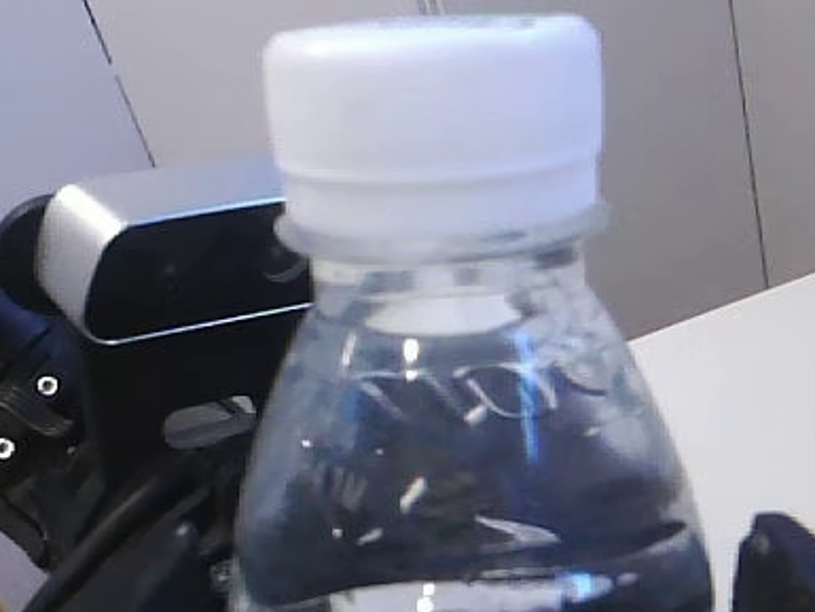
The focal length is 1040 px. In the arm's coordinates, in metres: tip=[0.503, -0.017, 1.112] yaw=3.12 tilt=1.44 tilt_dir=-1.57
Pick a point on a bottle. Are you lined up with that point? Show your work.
Bottle: pixel (471, 500)
Going straight down, the gripper lands at: (463, 549)
Error right in the image: about 0.004 m
Error up in the image: about -0.010 m (measured in the arm's xy plane; from this camera angle, the point appears above the landing spot)
Image right, in the arm's axes = (cos(yaw), sin(yaw)) = (cos(3.12), sin(3.12)) = (-1.000, 0.022)
Image up, in the arm's axes = (-sin(yaw), cos(yaw)) = (-0.022, -1.000)
Move = error right * image right + error up * image up = 0.004 * (-1.000, 0.022) + (-0.010) * (-0.022, -1.000) = (-0.004, 0.010) m
New position = tip + move = (0.503, -0.017) + (-0.004, 0.010) = (0.499, -0.007) m
Length of the move = sqrt((-0.004)^2 + 0.010^2) = 0.011 m
Lined up (within 0.02 m)? 0.011 < 0.02, so yes
